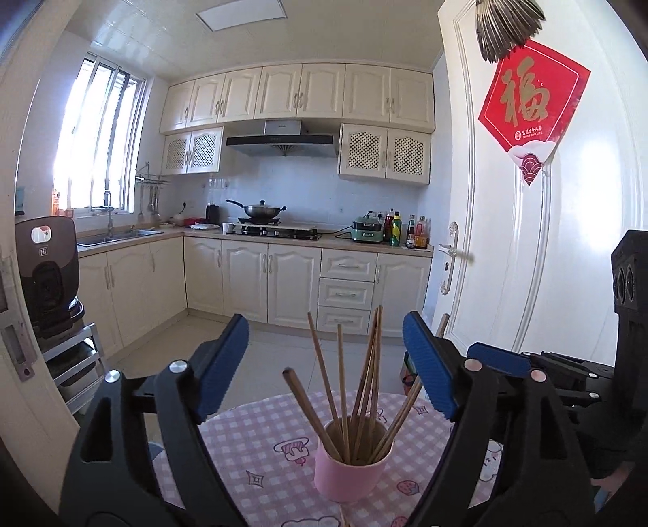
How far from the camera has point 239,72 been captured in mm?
1755

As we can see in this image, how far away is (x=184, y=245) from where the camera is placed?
1.893 meters

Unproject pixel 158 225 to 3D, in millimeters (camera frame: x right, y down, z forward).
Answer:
(-1676, -250, 2094)

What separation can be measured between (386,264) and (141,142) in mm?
2435

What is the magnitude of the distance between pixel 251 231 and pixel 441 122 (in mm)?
1728

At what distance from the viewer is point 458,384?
74mm

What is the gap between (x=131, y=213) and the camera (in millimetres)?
1742

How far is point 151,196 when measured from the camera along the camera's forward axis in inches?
78.79

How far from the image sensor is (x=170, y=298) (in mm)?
1745

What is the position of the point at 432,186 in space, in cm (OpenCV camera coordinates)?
(83.4, -49.8, 180.1)

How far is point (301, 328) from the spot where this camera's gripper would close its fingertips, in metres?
1.881

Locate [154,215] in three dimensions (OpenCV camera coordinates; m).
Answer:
(-1.731, -0.354, 2.081)

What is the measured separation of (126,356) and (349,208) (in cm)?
219.0

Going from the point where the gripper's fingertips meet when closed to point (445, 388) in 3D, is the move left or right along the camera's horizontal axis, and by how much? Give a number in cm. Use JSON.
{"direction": "right", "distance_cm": 4.4}

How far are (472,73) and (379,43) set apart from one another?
1.237 meters

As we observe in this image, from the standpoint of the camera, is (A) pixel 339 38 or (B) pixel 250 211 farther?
(B) pixel 250 211

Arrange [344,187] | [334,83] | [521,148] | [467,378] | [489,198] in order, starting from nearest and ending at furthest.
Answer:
[467,378]
[521,148]
[489,198]
[334,83]
[344,187]

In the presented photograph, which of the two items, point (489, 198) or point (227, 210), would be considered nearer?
point (489, 198)

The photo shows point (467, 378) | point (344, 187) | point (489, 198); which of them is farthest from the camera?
point (344, 187)

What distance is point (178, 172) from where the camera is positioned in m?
2.086

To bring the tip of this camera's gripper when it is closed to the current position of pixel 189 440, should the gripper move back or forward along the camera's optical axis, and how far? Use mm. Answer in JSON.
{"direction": "back", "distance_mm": 83}

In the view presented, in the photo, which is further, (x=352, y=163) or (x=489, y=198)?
(x=352, y=163)

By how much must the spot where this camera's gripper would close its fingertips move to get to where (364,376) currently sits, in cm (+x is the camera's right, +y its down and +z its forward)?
(4.3, 10.6, 12.2)

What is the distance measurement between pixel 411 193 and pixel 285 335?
1635mm

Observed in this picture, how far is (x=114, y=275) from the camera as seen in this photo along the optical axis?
3.666 ft

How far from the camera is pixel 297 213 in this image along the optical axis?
2292 mm

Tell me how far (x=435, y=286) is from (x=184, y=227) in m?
2.254
